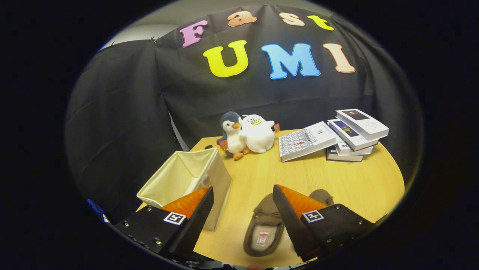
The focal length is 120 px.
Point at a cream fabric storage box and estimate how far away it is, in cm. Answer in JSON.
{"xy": [186, 176], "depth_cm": 45.5}
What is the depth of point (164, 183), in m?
0.347
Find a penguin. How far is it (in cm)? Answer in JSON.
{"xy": [232, 135], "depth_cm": 55.1}
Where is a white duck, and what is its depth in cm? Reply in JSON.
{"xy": [257, 133], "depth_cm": 53.3}
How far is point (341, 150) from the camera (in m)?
0.335
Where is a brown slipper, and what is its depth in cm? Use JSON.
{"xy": [264, 225], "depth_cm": 24.9}
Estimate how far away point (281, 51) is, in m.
0.558
